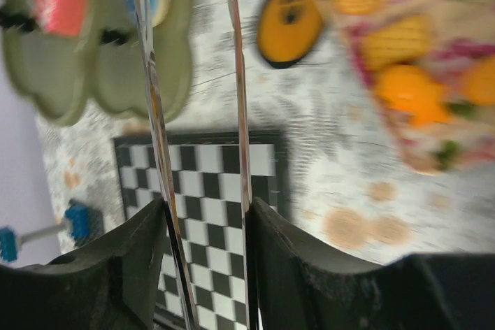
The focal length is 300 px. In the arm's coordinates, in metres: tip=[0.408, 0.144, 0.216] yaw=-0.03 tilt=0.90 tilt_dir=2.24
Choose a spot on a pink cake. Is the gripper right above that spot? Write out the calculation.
Pink cake: pixel (59, 10)
Spot straight below the gripper: (339, 147)
Offset right in the image ≈ -0.228 m
Offset up in the image ≈ 0.136 m
Image right, in the arm's axes = (cos(yaw), sin(yaw)) = (cos(-0.03), sin(-0.03)) = (1.000, -0.030)
Image up, in the arm's axes = (-sin(yaw), cos(yaw)) = (0.030, 1.000)
Move = offset right × image right + offset up × image up = -0.228 × (1.000, -0.030) + 0.136 × (0.030, 1.000) = (-0.224, 0.143) m
New position = tip + move = (0.408, 0.144) + (-0.224, 0.143) = (0.184, 0.287) m
Length of the move = √((-0.224)² + 0.143²) = 0.266 m
Lined up (within 0.02 m)? 0.266 ≥ 0.02, so no
